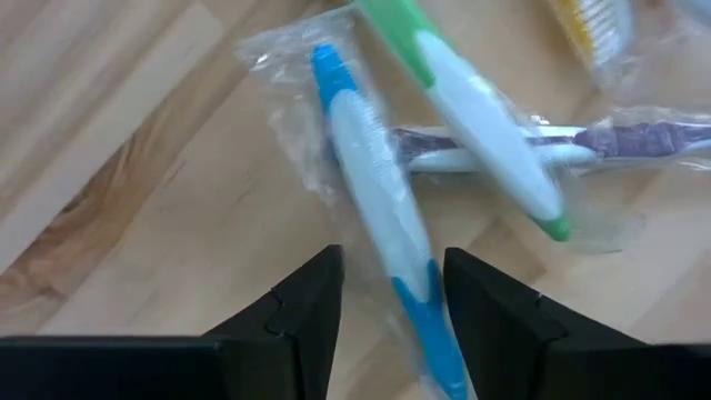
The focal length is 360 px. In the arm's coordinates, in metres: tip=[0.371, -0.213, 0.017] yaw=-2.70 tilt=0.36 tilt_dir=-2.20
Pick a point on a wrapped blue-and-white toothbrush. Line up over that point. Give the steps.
Wrapped blue-and-white toothbrush: pixel (378, 217)
Going straight down, the gripper lands at: (391, 266)
Gap right in the picture ≈ -0.007 m
Gap up in the picture ≈ 0.016 m
Picture right, in the arm's axes = (cos(yaw), sin(yaw)) = (cos(-2.70), sin(-2.70)) = (-0.904, -0.427)
Picture up, in the arm's axes = (-sin(yaw), cos(yaw)) = (0.427, -0.904)
Move = gap right · picture right + gap up · picture up = -0.007 · (-0.904, -0.427) + 0.016 · (0.427, -0.904) = (0.013, -0.011) m
New position = tip + move = (0.371, -0.213) + (0.013, -0.011) = (0.384, -0.224) m
Distance to move = √(0.013² + (-0.011)²) = 0.017 m
Lined up before the move (within 0.02 m)? 0.017 < 0.02, so yes
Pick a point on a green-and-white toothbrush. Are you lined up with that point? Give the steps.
Green-and-white toothbrush: pixel (478, 123)
Going straight down, the gripper lands at: (391, 266)
Gap right in the picture ≈ 0.020 m
Gap up in the picture ≈ 0.042 m
Picture right, in the arm's axes = (cos(yaw), sin(yaw)) = (cos(-2.70), sin(-2.70)) = (-0.904, -0.427)
Picture up, in the arm's axes = (-sin(yaw), cos(yaw)) = (0.427, -0.904)
Move = gap right · picture right + gap up · picture up = 0.020 · (-0.904, -0.427) + 0.042 · (0.427, -0.904) = (0.000, -0.047) m
New position = tip + move = (0.371, -0.213) + (0.000, -0.047) = (0.371, -0.260) m
Distance to move = √(0.000² + (-0.047)²) = 0.047 m
Lined up (within 0.02 m)? 0.047 ≥ 0.02, so no
